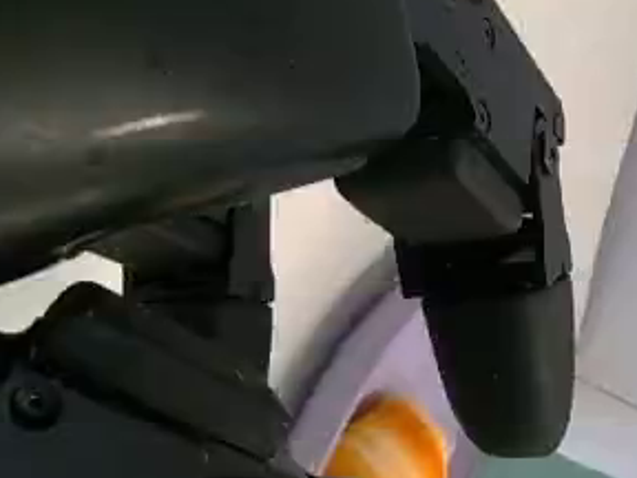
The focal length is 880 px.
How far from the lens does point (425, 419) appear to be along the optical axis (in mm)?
389

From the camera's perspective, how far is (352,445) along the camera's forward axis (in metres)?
0.361

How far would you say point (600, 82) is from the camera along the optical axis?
1.648 ft

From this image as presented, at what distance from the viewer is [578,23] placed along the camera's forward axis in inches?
17.49

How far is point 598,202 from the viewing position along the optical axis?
590 mm

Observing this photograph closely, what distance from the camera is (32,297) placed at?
20.6 cm

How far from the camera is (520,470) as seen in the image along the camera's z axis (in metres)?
0.564

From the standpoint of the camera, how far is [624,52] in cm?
51.9
